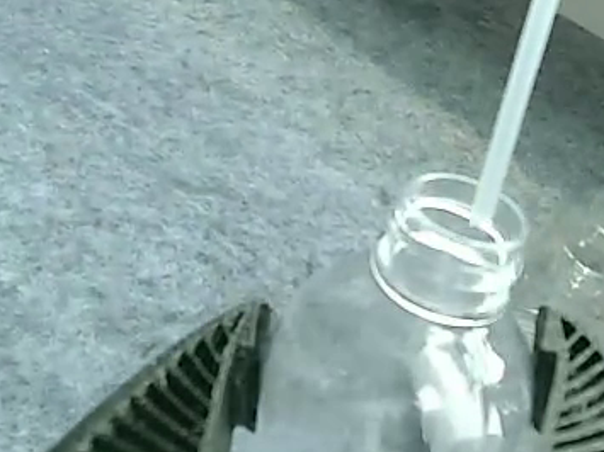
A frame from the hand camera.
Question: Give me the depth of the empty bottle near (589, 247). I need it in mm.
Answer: From the viewpoint of this photo, the empty bottle near (589, 247) is 315 mm away.

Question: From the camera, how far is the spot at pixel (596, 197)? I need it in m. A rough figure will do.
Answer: The spot at pixel (596, 197) is at a depth of 0.34 m.

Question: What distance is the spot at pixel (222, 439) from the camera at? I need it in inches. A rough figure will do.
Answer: The spot at pixel (222, 439) lies at roughly 4 in from the camera.

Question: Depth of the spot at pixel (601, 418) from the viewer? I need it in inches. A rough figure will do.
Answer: Seen from the camera, the spot at pixel (601, 418) lies at a depth of 4 in.

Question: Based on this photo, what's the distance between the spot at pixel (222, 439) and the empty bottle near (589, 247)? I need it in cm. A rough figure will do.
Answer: The 3D distance between the spot at pixel (222, 439) and the empty bottle near (589, 247) comes to 25 cm.

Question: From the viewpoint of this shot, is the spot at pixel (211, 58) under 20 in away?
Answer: yes

